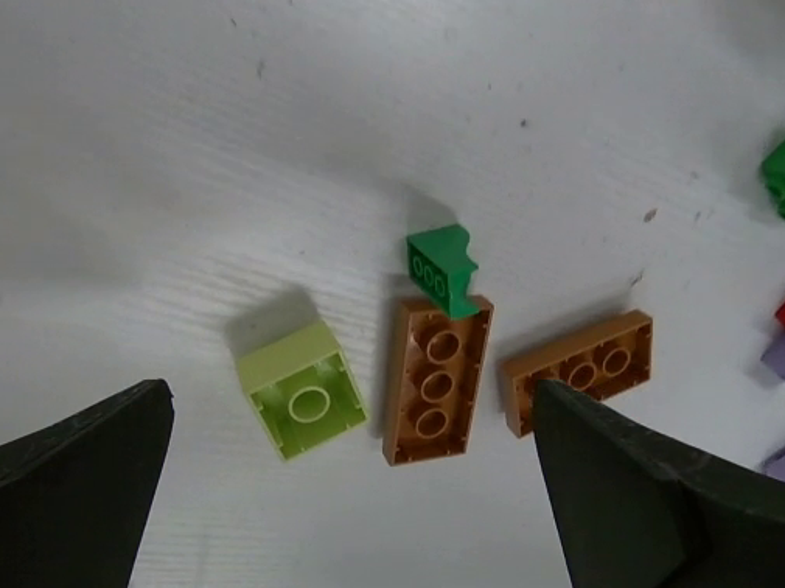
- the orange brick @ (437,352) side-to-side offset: right: 2.9 cm
